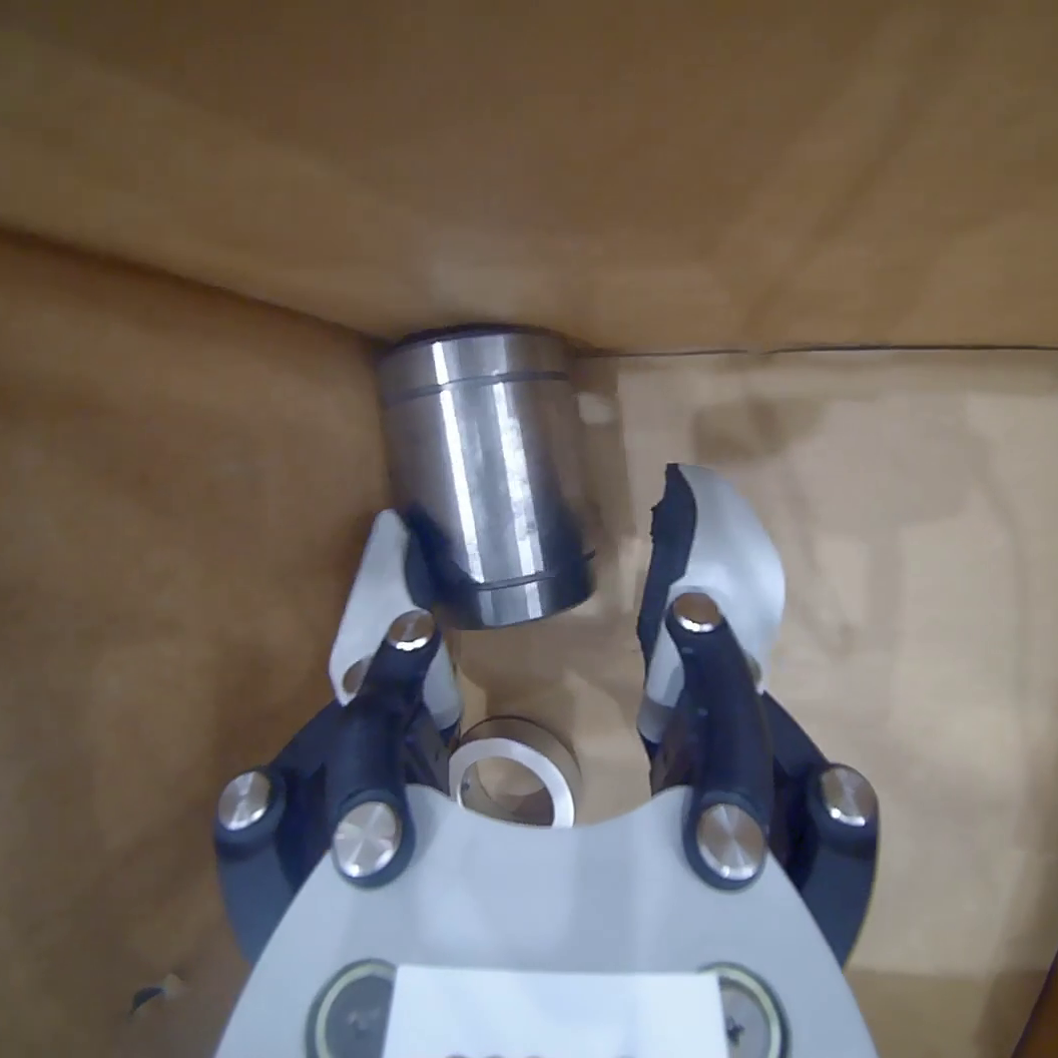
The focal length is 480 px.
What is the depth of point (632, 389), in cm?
13.7
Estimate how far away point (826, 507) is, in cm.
12.9
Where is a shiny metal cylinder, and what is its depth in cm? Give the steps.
Location: (481, 482)
Edge pixels: (469, 327), (507, 626)
Apparent span = √((507 - 469)² + (626 - 327)²) = 301 px
True span ≈ 6.7 cm
Distance from the camera = focal length × true span / apparent span = 480 × 6.7 / 301 = 10.7 cm
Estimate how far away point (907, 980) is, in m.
0.14
